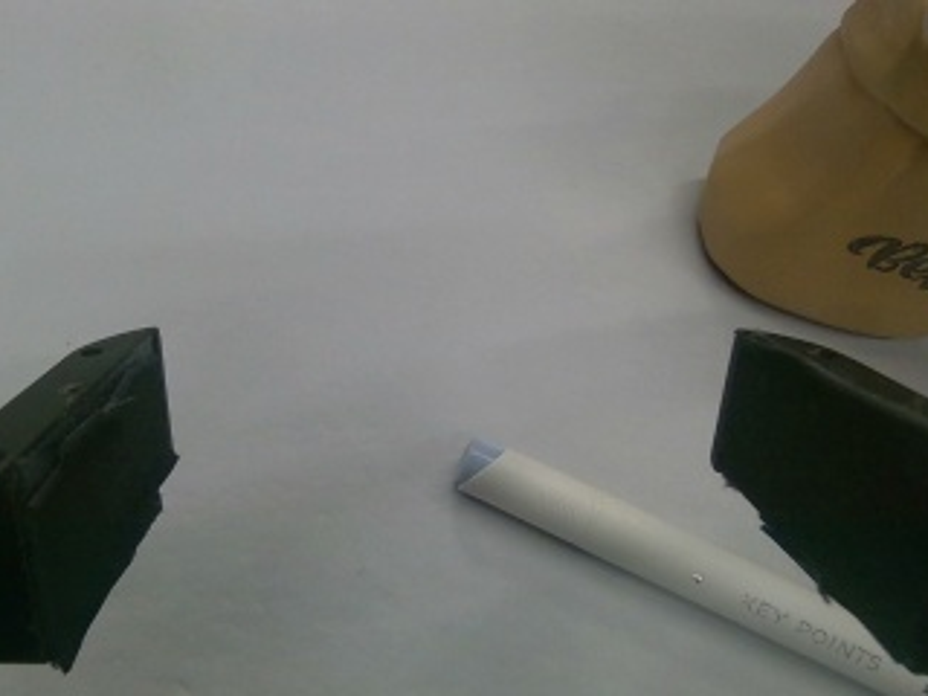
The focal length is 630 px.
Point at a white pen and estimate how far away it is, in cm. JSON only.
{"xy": [593, 520], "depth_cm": 13.2}
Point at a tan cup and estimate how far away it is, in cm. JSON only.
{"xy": [845, 216], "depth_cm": 15.6}
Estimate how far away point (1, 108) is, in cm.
18.4
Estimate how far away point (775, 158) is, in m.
0.169
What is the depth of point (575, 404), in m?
0.159
